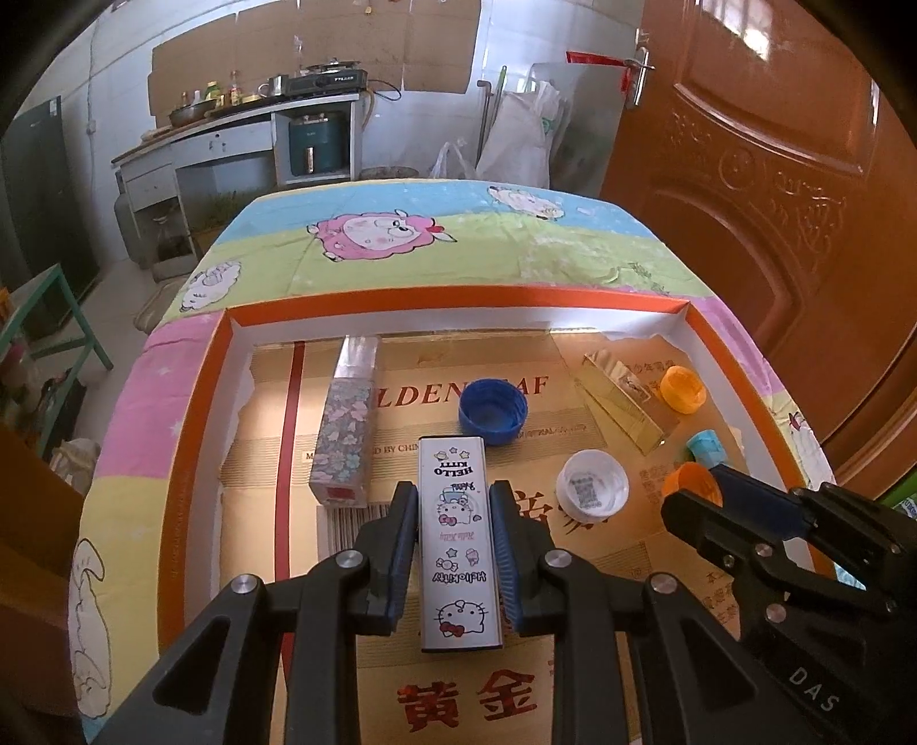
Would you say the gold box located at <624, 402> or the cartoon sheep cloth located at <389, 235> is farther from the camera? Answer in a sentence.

The more distant is the cartoon sheep cloth.

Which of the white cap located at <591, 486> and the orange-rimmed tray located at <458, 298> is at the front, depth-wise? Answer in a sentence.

It's the white cap.

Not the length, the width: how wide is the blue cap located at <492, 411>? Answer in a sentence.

It's about 0.031 meters across.

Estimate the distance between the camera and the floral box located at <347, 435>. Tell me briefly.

0.129 meters.

